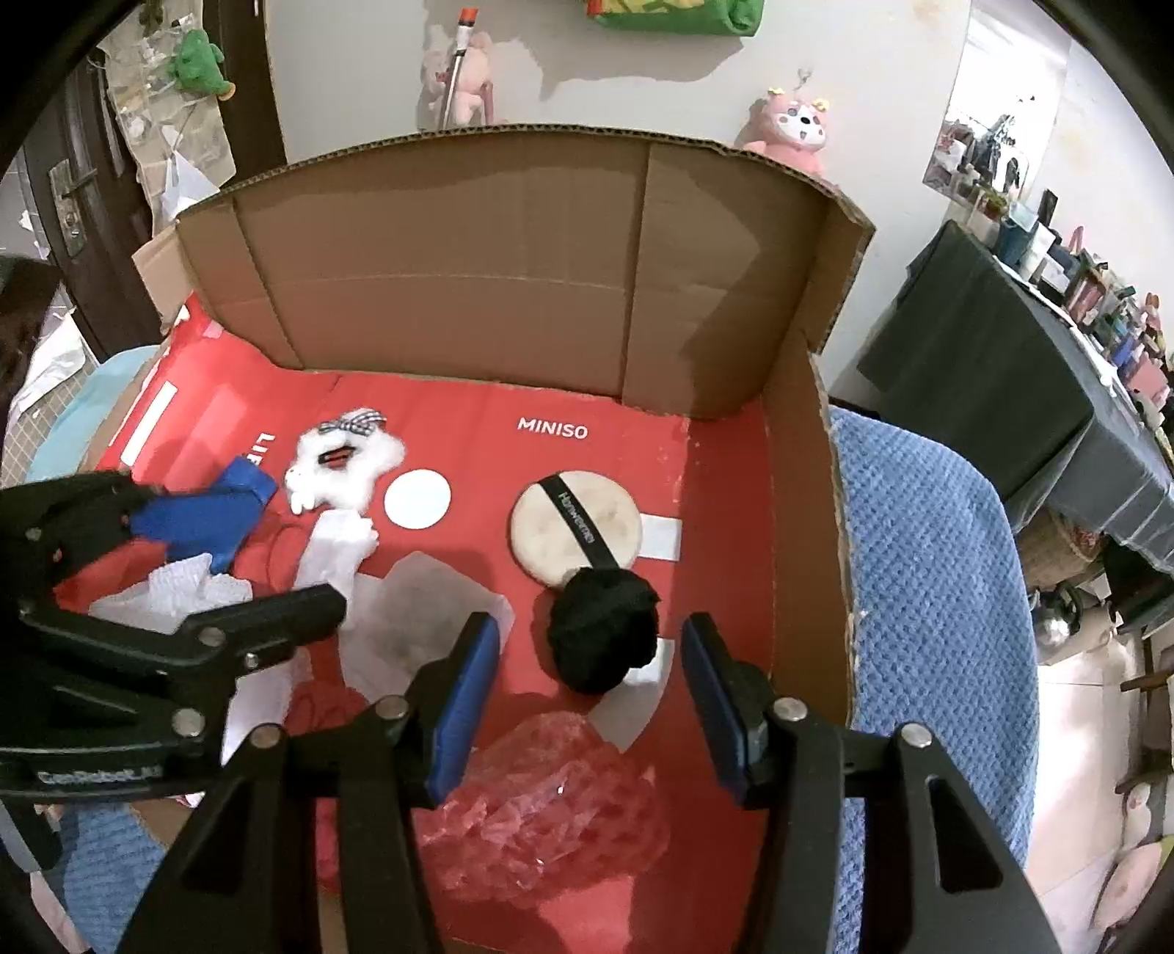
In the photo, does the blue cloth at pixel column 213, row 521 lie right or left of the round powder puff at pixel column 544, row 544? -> left
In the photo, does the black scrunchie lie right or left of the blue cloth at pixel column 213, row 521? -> right
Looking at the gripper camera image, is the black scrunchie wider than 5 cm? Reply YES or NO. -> NO
